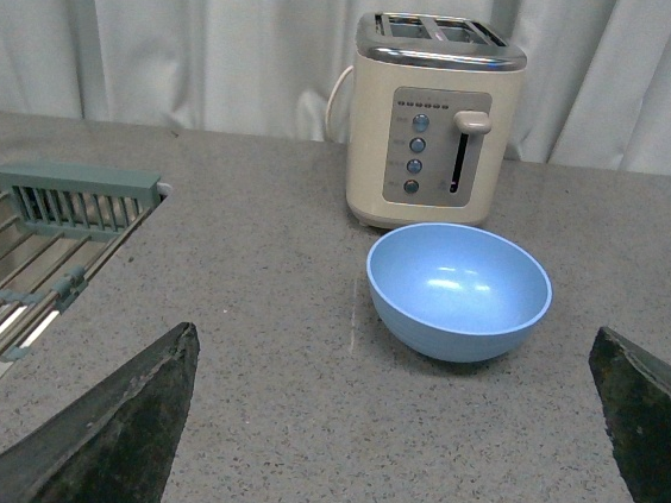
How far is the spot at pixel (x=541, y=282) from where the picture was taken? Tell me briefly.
Roughly 13.9in from the viewpoint.
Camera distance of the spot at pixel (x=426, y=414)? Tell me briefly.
About 12.3in.
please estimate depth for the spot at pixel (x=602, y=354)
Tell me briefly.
I'd say 3.7in.
